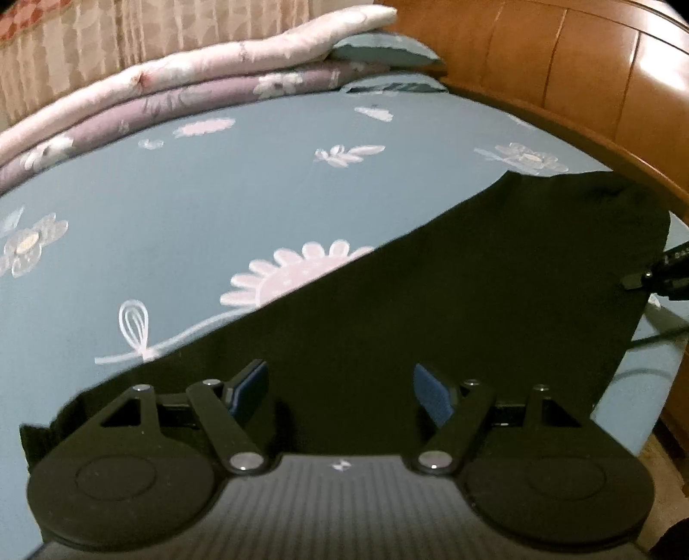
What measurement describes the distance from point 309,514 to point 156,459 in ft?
0.117

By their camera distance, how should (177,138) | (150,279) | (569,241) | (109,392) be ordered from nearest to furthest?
(109,392) < (150,279) < (569,241) < (177,138)

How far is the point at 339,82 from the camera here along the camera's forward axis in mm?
921

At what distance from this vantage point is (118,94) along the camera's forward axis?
63.3 centimetres

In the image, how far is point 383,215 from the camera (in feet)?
1.123

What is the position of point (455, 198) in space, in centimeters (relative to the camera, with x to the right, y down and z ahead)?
(14.5, -11.8, 37.7)

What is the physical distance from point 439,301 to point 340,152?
33.7 centimetres

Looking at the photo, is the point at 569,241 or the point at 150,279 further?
the point at 569,241

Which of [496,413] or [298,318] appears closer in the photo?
[496,413]

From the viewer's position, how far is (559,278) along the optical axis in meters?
0.262

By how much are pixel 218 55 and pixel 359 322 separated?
3.132 ft

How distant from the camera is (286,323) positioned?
0.708 ft

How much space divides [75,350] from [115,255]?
130 mm

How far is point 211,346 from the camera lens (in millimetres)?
196

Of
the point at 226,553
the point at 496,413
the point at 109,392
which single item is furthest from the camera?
the point at 109,392

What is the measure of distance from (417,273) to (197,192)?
30.9cm

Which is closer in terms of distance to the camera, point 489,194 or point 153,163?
point 489,194

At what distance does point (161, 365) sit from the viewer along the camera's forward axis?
7.02 inches

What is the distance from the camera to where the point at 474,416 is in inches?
3.08

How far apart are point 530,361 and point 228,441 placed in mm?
210

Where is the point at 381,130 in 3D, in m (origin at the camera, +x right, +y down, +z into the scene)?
(0.079, -0.314, 0.568)

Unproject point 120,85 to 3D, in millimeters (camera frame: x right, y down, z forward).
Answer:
(-643, -602, 621)

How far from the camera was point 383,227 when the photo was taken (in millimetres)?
324
